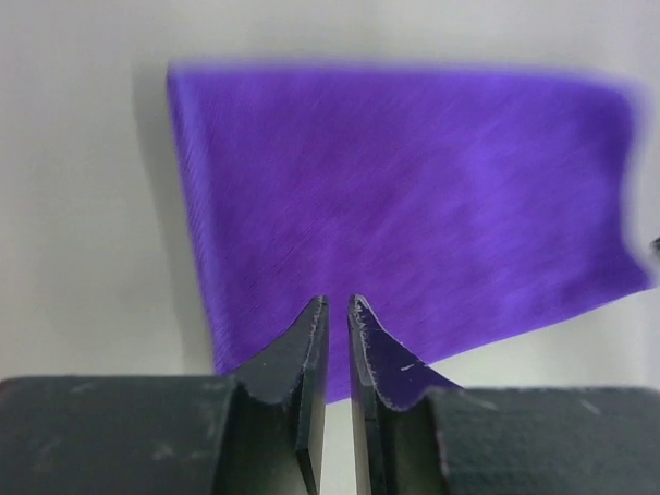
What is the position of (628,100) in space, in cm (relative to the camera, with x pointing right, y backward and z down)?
(20.0, -28.0, -9.8)

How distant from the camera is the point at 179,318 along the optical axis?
0.606 ft

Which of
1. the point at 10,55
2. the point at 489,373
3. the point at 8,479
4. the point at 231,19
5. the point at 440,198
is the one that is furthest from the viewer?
the point at 489,373

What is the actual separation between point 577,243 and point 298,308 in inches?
7.91

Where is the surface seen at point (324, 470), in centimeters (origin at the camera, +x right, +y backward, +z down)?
(-0.3, -22.1, 11.7)

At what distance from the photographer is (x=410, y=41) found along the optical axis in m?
0.231

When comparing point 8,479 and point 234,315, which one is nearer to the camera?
point 8,479

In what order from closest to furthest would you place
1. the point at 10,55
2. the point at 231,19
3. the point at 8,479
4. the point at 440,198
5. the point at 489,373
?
the point at 8,479, the point at 10,55, the point at 231,19, the point at 440,198, the point at 489,373

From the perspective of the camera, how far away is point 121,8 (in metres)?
0.169

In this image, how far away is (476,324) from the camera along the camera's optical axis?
0.794ft

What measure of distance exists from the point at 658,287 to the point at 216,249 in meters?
0.379

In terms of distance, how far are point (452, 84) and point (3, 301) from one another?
0.730 feet

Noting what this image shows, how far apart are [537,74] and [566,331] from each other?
180 mm

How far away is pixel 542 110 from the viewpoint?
254 millimetres

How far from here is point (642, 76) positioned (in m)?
0.331

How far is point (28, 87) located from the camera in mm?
157

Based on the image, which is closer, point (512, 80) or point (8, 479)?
point (8, 479)

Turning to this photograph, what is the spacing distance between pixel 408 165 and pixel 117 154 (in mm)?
133

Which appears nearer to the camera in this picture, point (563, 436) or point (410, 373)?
point (563, 436)

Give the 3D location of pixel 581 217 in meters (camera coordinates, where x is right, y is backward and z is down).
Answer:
(0.167, -0.279, -0.020)

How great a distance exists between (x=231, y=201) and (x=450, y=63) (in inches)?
6.20

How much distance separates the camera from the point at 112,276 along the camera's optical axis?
0.565 feet

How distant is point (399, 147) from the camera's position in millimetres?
210
